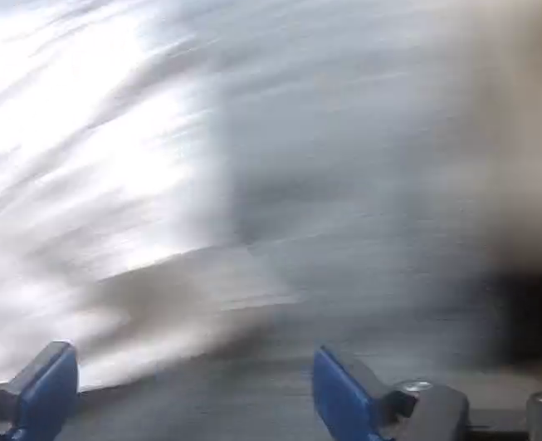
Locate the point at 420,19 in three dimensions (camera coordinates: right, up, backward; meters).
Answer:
(0.153, 0.199, -0.587)

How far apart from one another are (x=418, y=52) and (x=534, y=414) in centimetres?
49.5

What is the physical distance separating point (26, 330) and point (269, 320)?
0.140 metres

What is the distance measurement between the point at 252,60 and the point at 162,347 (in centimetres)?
31.9

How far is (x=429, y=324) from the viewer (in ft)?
1.045

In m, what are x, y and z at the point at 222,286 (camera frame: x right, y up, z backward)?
(-0.027, -0.038, -0.350)

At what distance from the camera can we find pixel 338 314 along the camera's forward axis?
329 millimetres

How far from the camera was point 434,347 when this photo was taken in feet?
1.007

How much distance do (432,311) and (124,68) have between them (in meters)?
0.386

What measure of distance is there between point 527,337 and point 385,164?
0.536ft

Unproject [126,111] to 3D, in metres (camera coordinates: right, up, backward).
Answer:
(-0.121, 0.092, -0.507)

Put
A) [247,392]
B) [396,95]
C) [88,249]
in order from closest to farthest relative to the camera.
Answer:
1. [247,392]
2. [88,249]
3. [396,95]

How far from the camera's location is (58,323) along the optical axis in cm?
33.5

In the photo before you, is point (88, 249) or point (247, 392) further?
point (88, 249)

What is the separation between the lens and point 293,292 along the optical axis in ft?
1.127

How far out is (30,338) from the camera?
12.90 inches

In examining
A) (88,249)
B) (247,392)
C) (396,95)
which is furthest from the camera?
(396,95)

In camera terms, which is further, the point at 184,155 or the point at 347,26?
the point at 347,26

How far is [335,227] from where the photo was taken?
379 millimetres

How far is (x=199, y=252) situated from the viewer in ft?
1.222

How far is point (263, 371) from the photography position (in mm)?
306

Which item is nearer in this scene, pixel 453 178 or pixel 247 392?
pixel 247 392

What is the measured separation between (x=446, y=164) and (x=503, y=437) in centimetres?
35.4
